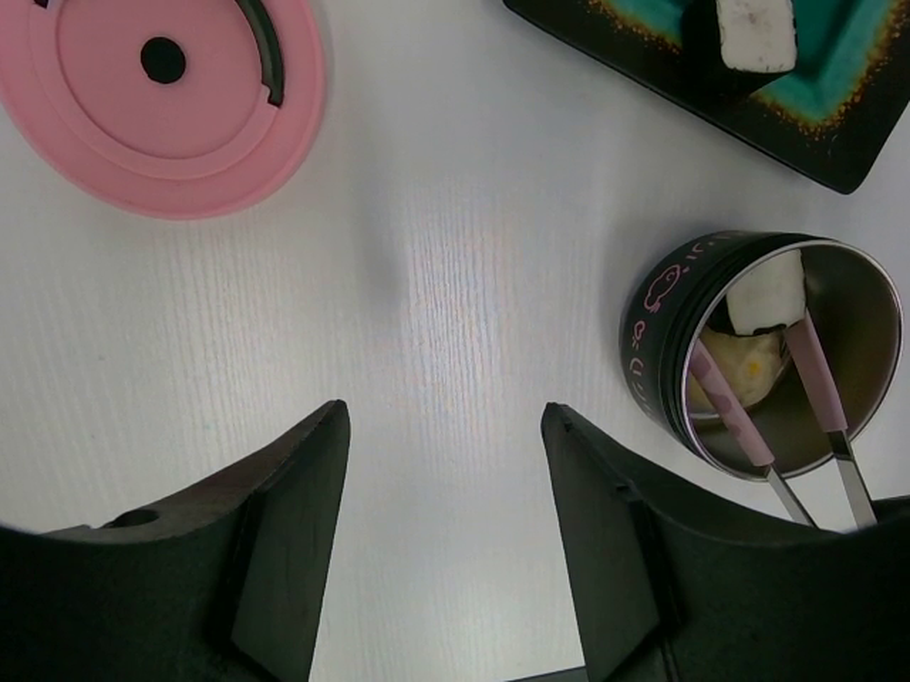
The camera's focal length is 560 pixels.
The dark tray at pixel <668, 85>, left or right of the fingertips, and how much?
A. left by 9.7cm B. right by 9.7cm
B
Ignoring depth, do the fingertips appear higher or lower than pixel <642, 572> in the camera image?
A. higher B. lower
A
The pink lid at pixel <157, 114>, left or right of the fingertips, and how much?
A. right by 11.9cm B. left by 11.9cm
B
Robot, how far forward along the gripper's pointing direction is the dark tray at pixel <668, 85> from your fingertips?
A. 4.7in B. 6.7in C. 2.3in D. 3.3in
B
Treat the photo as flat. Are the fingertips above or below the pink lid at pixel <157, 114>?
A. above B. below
B
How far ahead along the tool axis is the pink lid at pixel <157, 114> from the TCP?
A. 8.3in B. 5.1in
B
